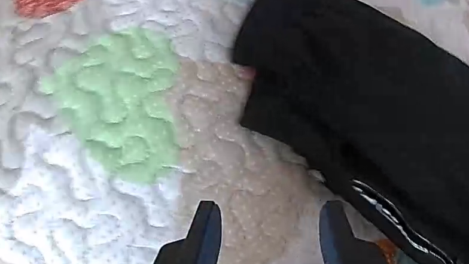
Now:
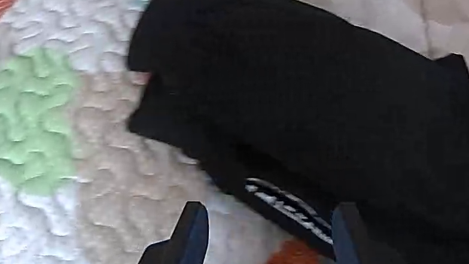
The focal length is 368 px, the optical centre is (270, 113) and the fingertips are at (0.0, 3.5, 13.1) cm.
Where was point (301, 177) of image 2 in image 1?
[397, 183]
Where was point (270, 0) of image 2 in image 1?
[361, 11]
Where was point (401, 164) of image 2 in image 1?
[460, 179]
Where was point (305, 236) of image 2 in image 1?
[398, 238]
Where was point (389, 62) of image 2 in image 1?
[457, 82]
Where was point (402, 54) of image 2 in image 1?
[468, 75]
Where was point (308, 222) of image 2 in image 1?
[400, 226]
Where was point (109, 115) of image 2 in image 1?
[214, 105]
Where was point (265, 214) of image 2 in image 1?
[367, 216]
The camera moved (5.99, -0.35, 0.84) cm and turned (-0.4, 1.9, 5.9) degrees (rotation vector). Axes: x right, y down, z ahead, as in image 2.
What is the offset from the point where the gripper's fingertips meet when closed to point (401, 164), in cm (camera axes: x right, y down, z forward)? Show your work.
Same point in image 1: (460, 179)
Lens distortion: too large to triangulate
Depth ≈ 24.0 cm
Right of the camera ≈ 9.0 cm
Down from the camera ≈ 3.5 cm
Offset = (right, down, depth) − fingertips = (9.0, 3.5, 24.0) − (0.0, 3.5, 13.1) = (9.0, 0.0, 10.9) cm
Would closing now pinch that exact spot? no
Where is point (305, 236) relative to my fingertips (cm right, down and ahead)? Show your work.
Same point in image 1: (398, 238)
Lens distortion: too large to triangulate
Depth ≈ 22.5 cm
Right of the camera ≈ 2.2 cm
Down from the camera ≈ 7.8 cm
Offset = (right, down, depth) − fingertips = (2.2, 7.8, 22.5) − (0.0, 3.5, 13.1) = (2.2, 4.3, 9.4) cm
Would closing now pinch that exact spot? no
